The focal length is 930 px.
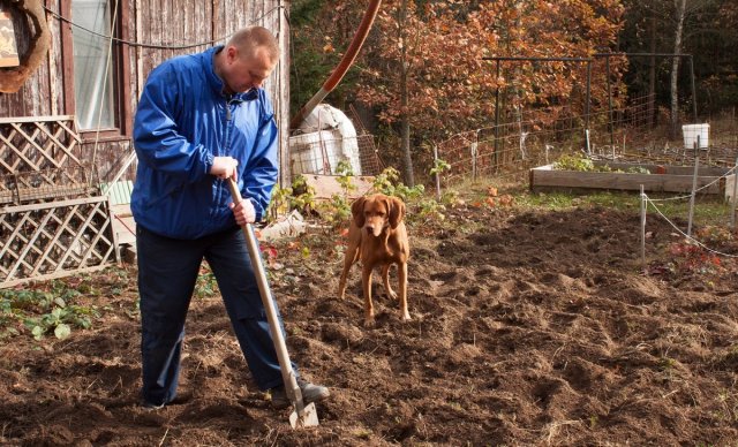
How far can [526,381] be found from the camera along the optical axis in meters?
5.46

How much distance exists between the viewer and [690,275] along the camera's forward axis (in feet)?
27.7

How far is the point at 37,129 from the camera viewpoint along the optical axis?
880 cm

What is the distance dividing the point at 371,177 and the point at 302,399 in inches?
319

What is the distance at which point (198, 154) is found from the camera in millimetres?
4207

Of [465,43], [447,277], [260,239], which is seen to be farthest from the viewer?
[465,43]

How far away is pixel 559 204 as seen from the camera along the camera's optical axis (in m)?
13.1

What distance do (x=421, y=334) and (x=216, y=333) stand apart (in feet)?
4.78

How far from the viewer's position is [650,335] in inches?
255

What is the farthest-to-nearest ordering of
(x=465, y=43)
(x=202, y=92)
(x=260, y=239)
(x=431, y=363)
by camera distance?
(x=465, y=43) → (x=260, y=239) → (x=431, y=363) → (x=202, y=92)

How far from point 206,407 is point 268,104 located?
1633 mm

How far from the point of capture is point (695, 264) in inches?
346

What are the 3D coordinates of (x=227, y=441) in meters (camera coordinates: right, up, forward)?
(-0.67, -1.04, 4.42)

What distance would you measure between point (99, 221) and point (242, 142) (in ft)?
16.7

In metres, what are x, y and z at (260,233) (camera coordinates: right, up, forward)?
(-1.20, -0.11, 10.20)

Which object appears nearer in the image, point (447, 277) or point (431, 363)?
point (431, 363)

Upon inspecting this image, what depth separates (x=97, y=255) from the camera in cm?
909

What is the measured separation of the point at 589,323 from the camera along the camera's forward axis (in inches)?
269

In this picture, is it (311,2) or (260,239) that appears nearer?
(260,239)

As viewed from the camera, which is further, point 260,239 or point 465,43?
point 465,43

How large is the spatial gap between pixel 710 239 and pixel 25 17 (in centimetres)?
730

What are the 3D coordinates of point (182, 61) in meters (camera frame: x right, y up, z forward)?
(-0.89, 0.77, 4.44)

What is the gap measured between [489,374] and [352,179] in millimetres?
5794
